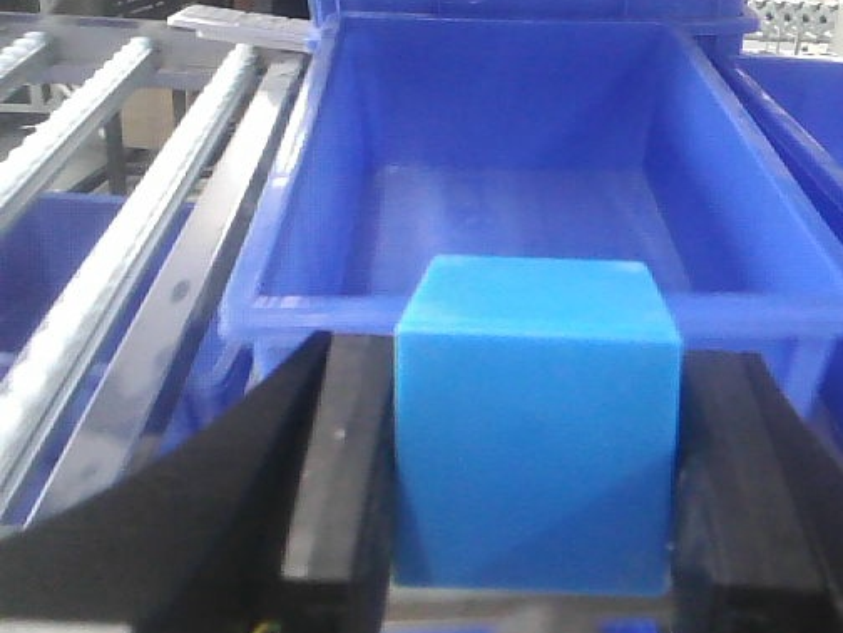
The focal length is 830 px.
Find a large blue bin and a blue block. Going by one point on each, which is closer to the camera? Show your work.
Large blue bin: at (571, 139), depth ≈ 88.1 cm
Blue block: at (541, 364), depth ≈ 9.8 cm
Comparison: 9.8 < 88.1
Closer: blue block
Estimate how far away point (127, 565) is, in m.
0.064
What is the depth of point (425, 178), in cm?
86.4
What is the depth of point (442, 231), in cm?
77.6
